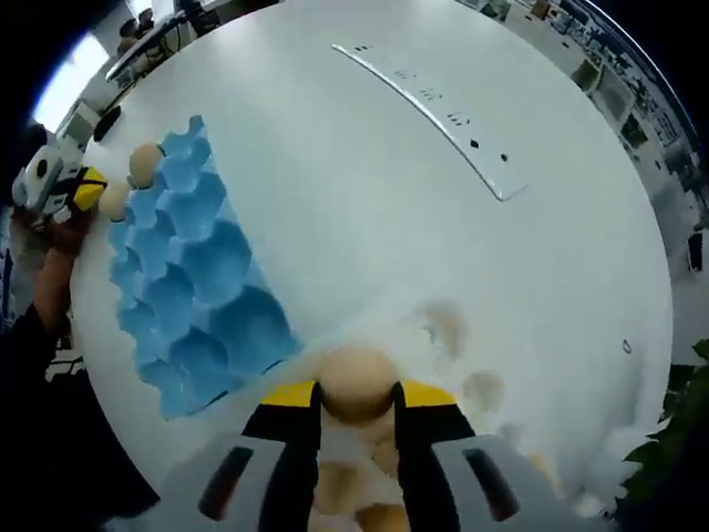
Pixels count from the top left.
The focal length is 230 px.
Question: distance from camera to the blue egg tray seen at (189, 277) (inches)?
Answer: 5 inches

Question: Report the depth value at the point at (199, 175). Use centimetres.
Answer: 14 centimetres

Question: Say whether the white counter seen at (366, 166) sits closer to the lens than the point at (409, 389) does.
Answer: no

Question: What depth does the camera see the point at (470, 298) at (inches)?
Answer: 6 inches

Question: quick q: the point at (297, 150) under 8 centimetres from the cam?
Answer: no

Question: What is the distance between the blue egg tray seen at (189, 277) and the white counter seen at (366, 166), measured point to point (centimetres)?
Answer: 15 centimetres

